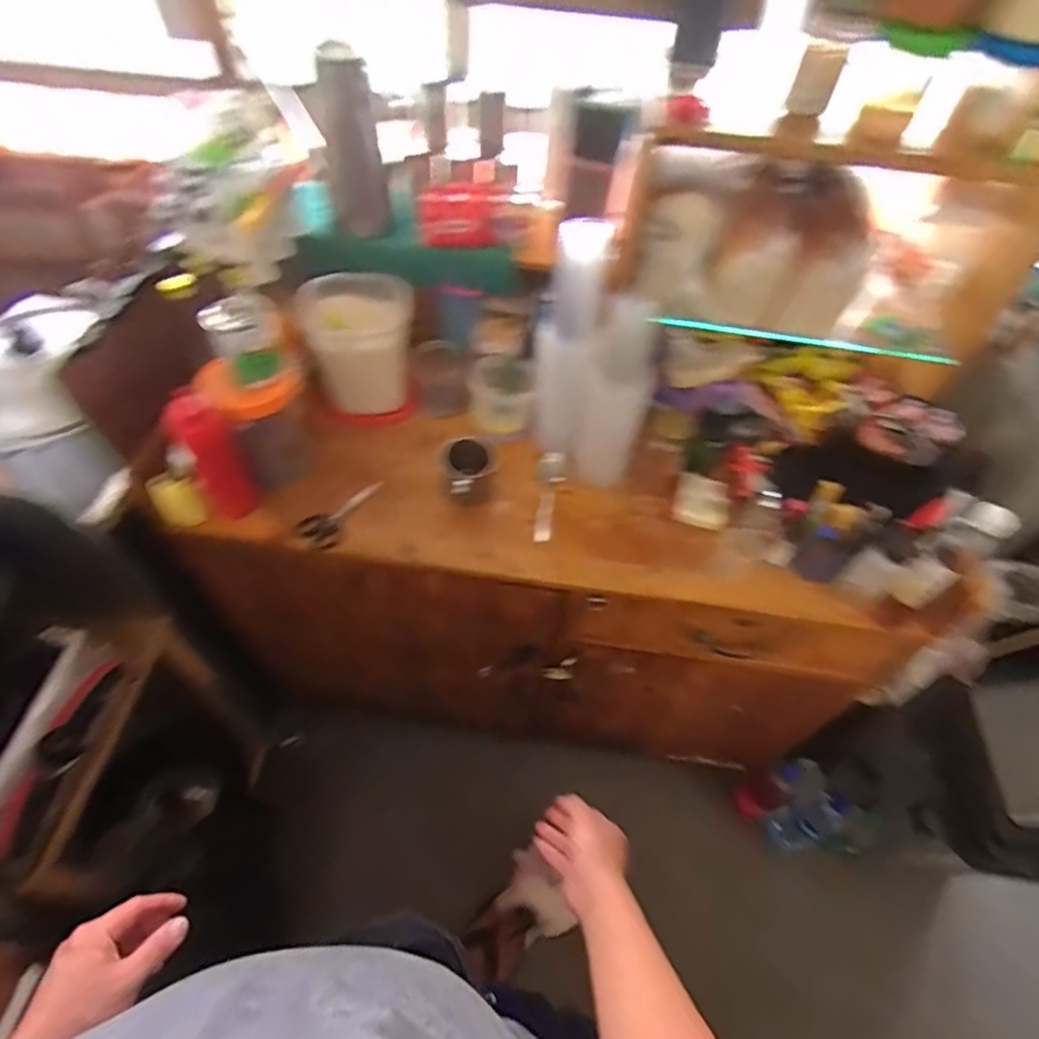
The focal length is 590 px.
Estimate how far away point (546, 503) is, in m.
0.948
